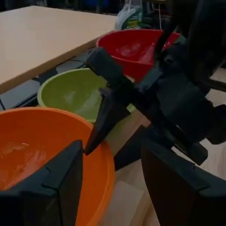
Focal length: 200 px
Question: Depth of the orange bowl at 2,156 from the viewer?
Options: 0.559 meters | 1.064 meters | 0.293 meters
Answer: 0.293 meters

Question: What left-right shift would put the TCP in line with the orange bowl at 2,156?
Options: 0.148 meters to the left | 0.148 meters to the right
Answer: 0.148 meters to the left

